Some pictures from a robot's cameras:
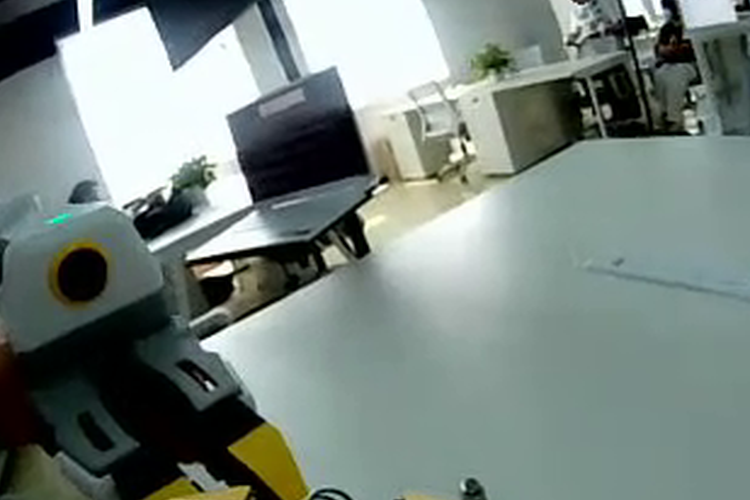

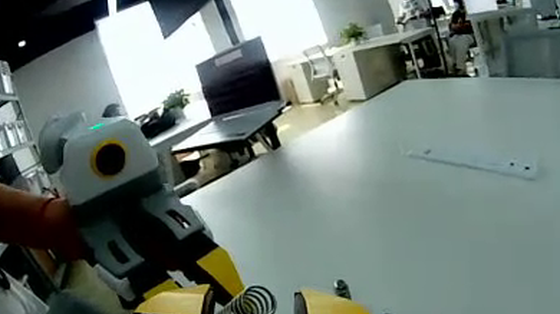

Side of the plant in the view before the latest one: left.
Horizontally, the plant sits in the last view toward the left.
